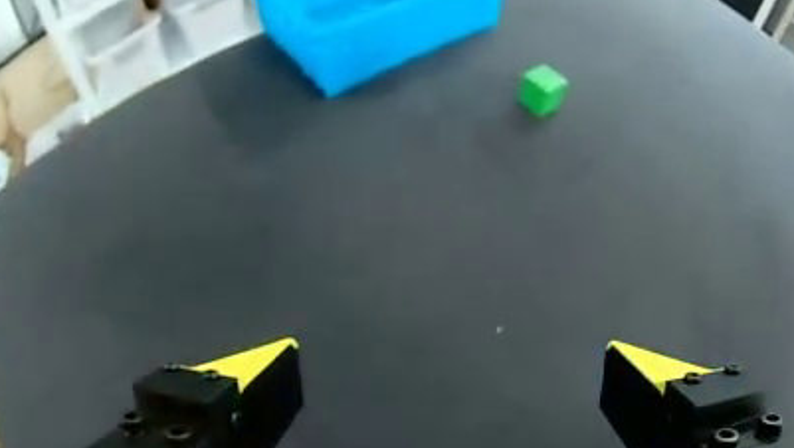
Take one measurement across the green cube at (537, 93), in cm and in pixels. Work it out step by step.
Real size ≈ 4.3 cm
Opposite edges: (524, 107), (558, 73)
Apparent size = sqrt((558 - 524)^2 + (107 - 73)^2) = 48 px
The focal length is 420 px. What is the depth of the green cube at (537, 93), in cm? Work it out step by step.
Distance = focal length * real size / apparent size = 420 * 4.3 / 48 = 37.6 cm
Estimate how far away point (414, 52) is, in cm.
39.6
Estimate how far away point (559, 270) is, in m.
0.28
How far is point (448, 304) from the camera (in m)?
0.26
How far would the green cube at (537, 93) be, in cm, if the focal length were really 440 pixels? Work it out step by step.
Distance = focal length * real size / apparent size = 440 * 4.3 / 48 = 39.4 cm
